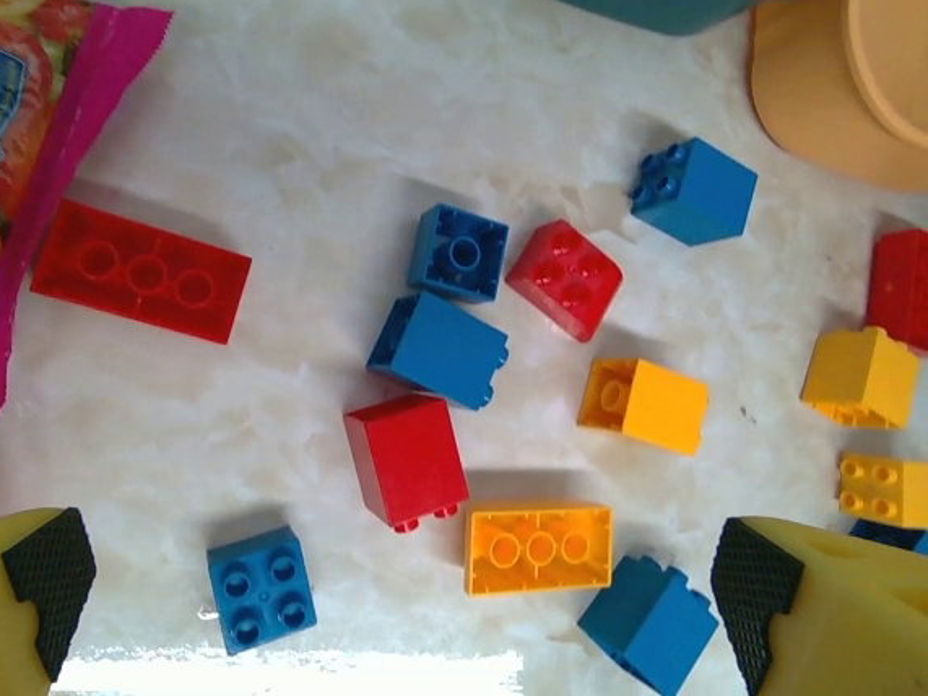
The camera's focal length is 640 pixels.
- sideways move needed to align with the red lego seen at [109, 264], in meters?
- Close to 0.097 metres left.
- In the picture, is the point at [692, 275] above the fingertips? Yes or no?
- Yes.
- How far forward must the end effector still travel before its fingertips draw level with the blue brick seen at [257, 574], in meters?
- I'd say 0.087 metres.
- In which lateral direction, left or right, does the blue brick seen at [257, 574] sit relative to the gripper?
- Left for the blue brick seen at [257, 574].
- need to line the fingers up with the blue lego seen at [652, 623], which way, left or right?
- right
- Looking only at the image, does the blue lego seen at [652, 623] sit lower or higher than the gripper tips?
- The blue lego seen at [652, 623] is lower in the image.
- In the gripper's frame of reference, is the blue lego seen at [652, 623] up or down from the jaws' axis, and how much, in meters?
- Should be 0.152 metres down.
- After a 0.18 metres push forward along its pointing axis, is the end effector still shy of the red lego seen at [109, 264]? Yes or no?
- No
